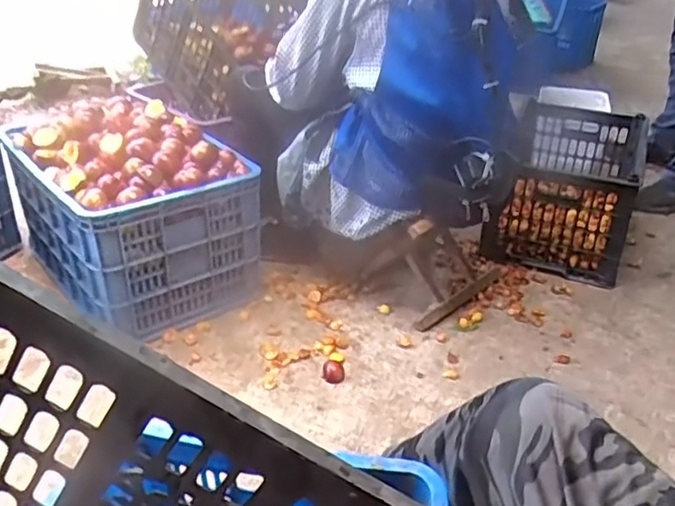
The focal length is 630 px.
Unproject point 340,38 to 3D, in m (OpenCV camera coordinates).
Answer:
(0.007, -0.376, 1.114)

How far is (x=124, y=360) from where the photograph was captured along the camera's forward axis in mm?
441

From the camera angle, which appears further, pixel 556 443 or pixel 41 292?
pixel 556 443

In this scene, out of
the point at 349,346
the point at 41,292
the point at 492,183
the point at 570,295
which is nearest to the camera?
the point at 41,292

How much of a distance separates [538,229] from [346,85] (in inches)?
29.08

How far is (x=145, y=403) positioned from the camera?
458 mm

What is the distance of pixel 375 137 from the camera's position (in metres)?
1.223

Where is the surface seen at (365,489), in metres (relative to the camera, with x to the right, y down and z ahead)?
(0.021, 0.174, 0.466)

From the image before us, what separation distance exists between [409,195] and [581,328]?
1.794 ft

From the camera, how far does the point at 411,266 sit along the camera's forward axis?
5.054 ft

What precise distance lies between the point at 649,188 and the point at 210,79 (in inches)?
58.47

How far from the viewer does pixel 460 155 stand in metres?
1.195

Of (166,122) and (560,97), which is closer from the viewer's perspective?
(166,122)

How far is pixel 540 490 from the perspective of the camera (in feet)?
1.622

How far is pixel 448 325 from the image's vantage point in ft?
4.614

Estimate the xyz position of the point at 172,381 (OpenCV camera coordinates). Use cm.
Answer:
(-11.3, 8.9, 44.4)

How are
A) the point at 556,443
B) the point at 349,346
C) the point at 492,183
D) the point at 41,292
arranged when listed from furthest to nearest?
the point at 349,346 → the point at 492,183 → the point at 556,443 → the point at 41,292

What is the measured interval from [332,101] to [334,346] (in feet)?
1.646

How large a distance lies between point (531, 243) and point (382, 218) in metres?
0.537

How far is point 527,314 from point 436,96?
0.633 metres

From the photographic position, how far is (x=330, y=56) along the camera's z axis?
3.792 feet

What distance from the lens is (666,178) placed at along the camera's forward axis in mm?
2133

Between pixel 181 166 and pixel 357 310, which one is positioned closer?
pixel 181 166
